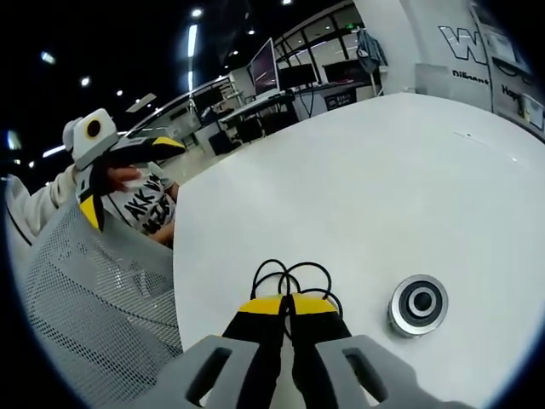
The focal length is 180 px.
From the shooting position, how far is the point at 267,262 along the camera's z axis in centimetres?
16.7

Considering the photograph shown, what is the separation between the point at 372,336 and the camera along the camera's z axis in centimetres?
8.5

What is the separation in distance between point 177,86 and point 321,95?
433.7cm

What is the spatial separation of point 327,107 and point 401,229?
2.068m

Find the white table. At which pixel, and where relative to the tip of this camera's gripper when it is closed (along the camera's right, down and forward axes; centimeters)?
[358,187], offset (9.0, -8.8, 7.9)

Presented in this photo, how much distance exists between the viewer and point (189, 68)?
9.613 ft

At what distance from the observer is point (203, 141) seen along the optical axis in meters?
3.355

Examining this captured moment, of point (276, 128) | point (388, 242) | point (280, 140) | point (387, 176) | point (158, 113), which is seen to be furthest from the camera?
point (158, 113)

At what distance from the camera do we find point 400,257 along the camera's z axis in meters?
0.120

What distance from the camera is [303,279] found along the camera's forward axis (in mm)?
140

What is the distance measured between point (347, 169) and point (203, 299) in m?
0.246

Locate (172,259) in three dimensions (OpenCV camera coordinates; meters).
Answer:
(-0.162, 0.075, 0.228)

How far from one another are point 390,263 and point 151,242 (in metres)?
0.301

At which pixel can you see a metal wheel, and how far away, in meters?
[418,304], 0.073 meters

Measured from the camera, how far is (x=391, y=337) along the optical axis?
0.257 feet

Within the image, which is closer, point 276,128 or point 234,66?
point 276,128

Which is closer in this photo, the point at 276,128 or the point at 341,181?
the point at 341,181

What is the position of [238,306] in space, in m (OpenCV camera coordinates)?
(-0.036, 0.084, 0.137)

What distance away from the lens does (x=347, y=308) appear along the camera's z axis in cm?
10.9
